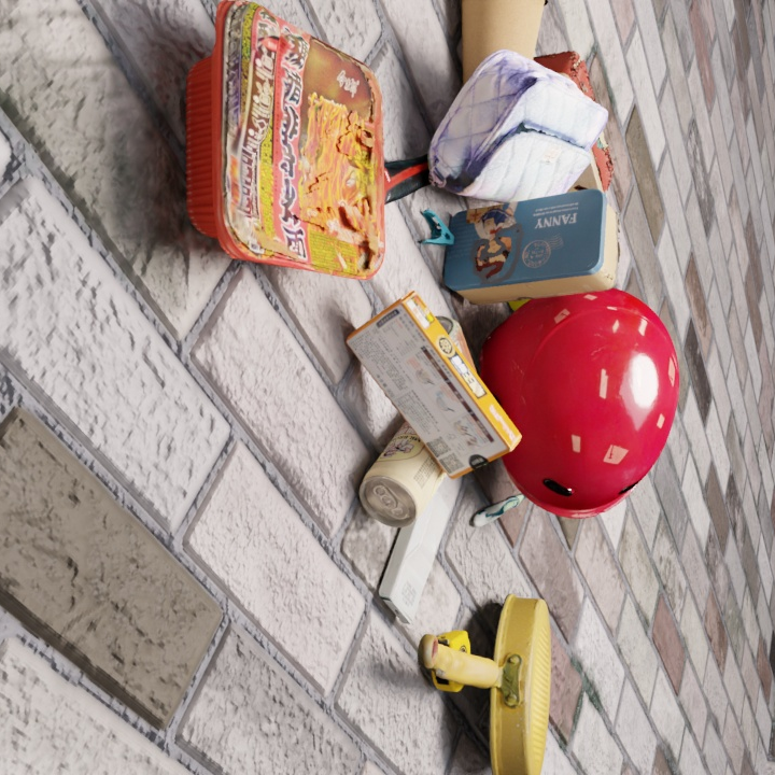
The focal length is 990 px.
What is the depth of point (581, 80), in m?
1.06
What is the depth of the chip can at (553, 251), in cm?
116.4
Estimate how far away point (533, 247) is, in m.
0.93
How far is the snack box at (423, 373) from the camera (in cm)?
82.0
